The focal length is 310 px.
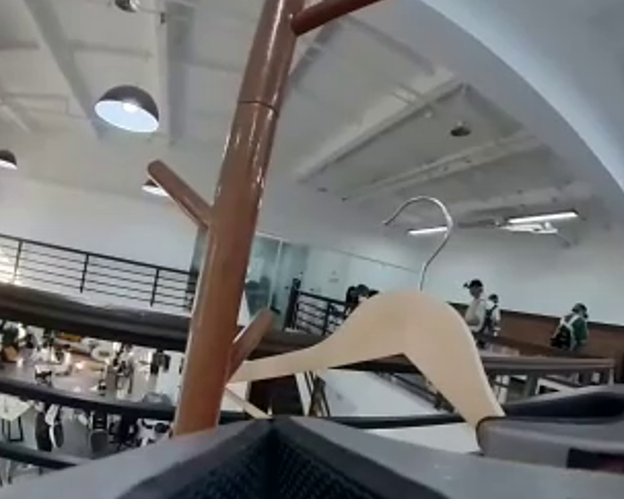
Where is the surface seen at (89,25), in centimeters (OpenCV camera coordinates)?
(-245.9, -267.4, 263.5)

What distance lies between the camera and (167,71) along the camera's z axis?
140.34 inches

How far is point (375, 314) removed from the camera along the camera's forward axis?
0.746 ft

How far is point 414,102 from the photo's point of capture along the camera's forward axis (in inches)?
146.91

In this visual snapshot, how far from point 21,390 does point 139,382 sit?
5505mm

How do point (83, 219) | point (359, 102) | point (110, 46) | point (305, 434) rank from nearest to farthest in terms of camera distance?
point (305, 434) → point (110, 46) → point (359, 102) → point (83, 219)

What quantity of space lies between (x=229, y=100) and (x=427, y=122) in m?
2.85

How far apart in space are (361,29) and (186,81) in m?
2.48

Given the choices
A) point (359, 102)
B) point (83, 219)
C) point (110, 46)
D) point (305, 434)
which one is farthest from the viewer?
point (83, 219)

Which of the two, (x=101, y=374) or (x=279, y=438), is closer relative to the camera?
(x=279, y=438)

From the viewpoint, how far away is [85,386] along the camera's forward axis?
4269 mm

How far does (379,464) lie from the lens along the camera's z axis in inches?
2.96

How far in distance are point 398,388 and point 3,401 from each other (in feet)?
19.95

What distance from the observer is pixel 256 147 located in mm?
205

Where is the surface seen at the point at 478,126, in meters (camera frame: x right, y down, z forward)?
(2.268, -1.647, 3.929)

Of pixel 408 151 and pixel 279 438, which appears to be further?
pixel 408 151

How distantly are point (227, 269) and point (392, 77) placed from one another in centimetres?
414.8

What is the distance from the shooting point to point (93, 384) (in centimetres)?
437.9

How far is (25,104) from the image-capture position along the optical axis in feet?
11.91

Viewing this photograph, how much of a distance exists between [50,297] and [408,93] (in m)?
4.17

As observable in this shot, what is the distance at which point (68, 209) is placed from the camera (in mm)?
4759

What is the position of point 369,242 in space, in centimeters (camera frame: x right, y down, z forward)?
(127.2, -16.2, 689.7)

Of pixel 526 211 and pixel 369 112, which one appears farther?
pixel 526 211
